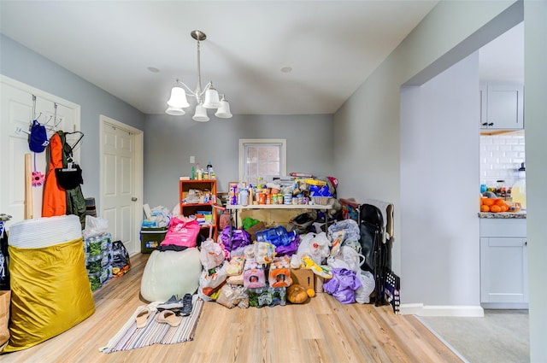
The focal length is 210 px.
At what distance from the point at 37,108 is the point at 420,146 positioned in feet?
12.2

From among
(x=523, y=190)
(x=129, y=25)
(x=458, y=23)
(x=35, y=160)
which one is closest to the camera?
(x=458, y=23)

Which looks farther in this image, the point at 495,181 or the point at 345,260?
the point at 495,181

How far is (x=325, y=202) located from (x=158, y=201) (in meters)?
3.07

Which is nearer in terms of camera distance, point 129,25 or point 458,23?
point 458,23

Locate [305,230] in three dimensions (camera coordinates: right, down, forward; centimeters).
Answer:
(50, 76, 331)

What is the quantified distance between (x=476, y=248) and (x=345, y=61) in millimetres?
2209

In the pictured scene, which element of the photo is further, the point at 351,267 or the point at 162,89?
the point at 162,89

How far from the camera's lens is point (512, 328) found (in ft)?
6.02

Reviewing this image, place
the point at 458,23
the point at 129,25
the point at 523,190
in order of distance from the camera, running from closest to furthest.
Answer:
the point at 458,23 < the point at 129,25 < the point at 523,190

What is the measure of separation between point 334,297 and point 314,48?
2.52 meters

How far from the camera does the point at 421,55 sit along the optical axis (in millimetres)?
1666

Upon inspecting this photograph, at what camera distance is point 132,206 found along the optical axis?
3.71m

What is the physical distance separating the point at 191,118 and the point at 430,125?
3.67m

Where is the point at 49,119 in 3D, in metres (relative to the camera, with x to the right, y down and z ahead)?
(-2.36, -0.66, 2.25)

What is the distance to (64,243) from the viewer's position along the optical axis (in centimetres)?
181

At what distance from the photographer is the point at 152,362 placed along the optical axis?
1.45 metres

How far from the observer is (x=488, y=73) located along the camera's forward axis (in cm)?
248

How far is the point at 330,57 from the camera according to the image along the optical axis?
7.15 feet

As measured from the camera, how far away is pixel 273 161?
416 cm

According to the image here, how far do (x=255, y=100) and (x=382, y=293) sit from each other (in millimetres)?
3008

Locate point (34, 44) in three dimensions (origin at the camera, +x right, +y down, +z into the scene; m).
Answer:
(-2.22, -1.27, 1.98)

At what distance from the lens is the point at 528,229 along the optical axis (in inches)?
38.6
